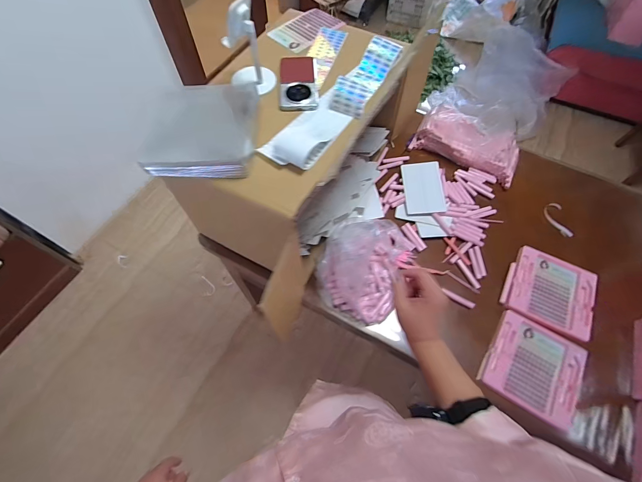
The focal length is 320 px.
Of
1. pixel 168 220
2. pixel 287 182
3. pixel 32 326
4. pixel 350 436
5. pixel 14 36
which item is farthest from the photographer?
pixel 168 220

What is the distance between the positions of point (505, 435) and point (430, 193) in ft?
2.14

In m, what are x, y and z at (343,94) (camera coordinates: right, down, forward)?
(0.046, -0.297, 0.645)

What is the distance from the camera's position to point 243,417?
1.50 metres

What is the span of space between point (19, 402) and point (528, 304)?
2117 millimetres

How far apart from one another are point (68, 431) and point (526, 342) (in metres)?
1.88

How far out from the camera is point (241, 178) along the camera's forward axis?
580 mm

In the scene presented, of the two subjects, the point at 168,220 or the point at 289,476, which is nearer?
the point at 289,476

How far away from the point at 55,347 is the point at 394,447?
1.93 m

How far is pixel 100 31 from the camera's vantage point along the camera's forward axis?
148.8 centimetres

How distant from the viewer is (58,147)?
5.227 ft

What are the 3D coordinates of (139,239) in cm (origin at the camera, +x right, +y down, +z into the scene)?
(-109.6, -0.7, 191.7)

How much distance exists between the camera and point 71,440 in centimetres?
142.1

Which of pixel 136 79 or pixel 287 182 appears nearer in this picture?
pixel 287 182

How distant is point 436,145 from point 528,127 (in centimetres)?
165.4

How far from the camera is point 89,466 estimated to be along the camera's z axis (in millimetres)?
1361

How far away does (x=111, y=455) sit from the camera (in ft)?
4.52

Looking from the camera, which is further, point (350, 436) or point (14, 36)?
point (14, 36)

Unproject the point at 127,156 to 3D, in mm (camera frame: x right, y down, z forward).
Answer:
(-1103, -481, 1804)

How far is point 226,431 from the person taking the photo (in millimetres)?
1467

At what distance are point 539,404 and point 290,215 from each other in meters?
0.70

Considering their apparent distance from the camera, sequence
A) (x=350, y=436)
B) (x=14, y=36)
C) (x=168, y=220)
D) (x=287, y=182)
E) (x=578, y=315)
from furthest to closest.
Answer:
(x=168, y=220), (x=14, y=36), (x=578, y=315), (x=287, y=182), (x=350, y=436)

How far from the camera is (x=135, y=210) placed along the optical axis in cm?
189.6
